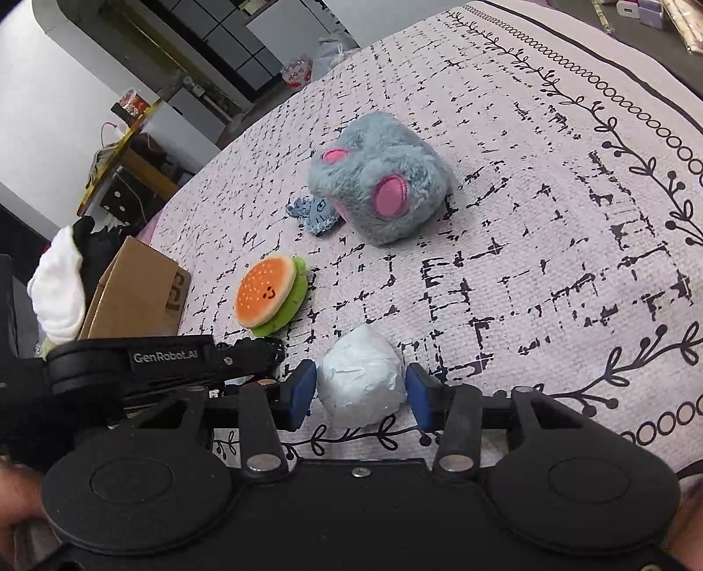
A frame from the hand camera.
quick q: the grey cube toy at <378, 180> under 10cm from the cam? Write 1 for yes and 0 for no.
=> 0
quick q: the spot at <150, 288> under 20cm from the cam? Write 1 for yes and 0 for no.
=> 0
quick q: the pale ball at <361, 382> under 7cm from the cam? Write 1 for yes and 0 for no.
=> 0
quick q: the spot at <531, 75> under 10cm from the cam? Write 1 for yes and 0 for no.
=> 0
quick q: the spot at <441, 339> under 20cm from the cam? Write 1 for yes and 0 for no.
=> 1
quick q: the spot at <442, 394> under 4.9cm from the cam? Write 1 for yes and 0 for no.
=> 0
